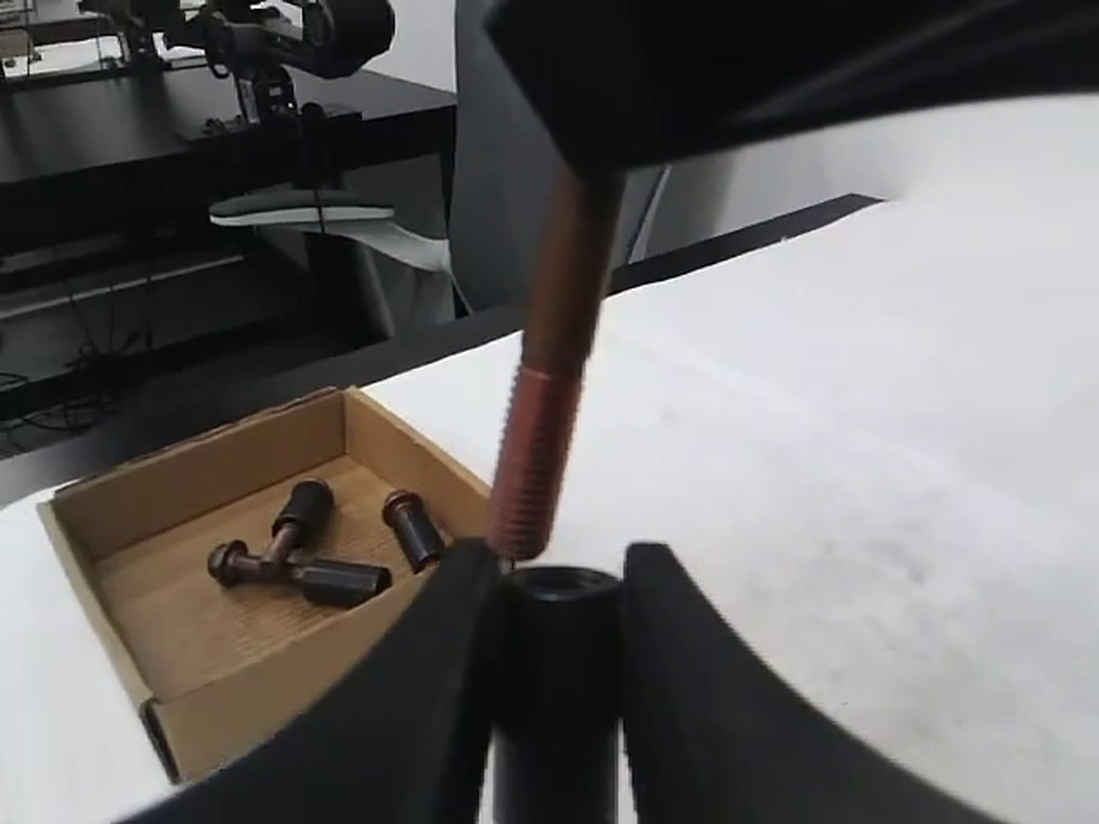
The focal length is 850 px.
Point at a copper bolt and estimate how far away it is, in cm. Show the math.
Pixel: (545, 368)
Edge pixels: (513, 558), (591, 179)
Apparent size = √((591 − 513)² + (558 − 179)²) = 387 px
True size ≈ 4.9 cm
Depth = focal length × true size / apparent size = 850 × 4.9 / 387 = 10.8 cm
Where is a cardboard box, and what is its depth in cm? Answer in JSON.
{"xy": [127, 491], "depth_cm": 40.8}
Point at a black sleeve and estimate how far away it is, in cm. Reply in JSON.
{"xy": [553, 687], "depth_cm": 11.0}
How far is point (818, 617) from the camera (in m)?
0.353
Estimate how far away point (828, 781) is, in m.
0.064
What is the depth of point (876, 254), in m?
0.707
